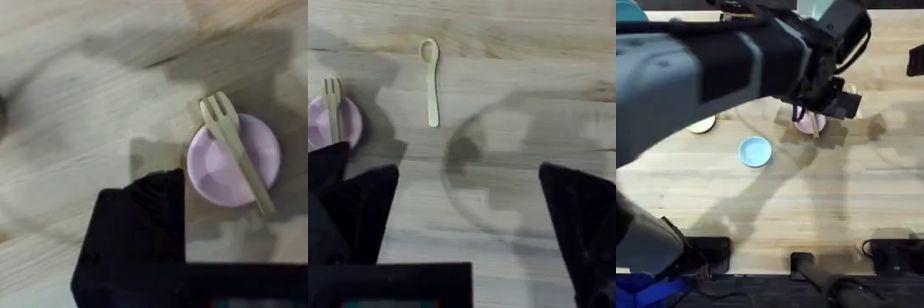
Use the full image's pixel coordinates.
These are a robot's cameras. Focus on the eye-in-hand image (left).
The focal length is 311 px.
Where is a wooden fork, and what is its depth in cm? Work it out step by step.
Position in the image: (236, 154)
Edges: (208, 95), (272, 213)
Size in the image = √((272 − 208)² + (213 − 95)²) = 134 px
Actual size ≈ 11.2 cm
Distance from the camera = focal length × actual size / size in the image = 311 × 11.2 / 134 = 26.0 cm
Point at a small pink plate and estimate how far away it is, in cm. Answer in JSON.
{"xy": [214, 171], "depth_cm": 26.7}
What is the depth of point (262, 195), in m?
0.260
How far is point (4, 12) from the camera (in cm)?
23.0
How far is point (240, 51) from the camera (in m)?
0.252
